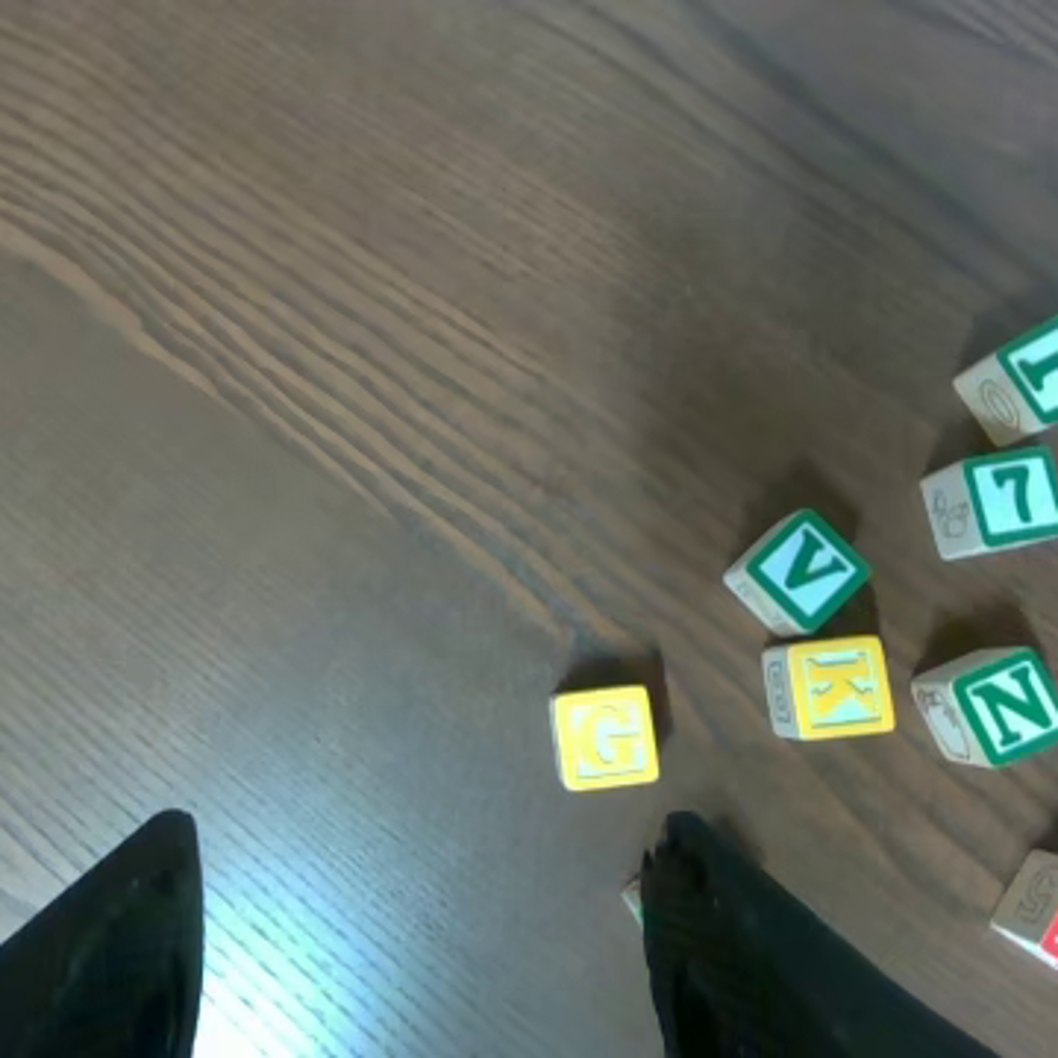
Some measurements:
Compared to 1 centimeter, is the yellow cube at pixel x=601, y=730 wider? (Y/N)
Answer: Y
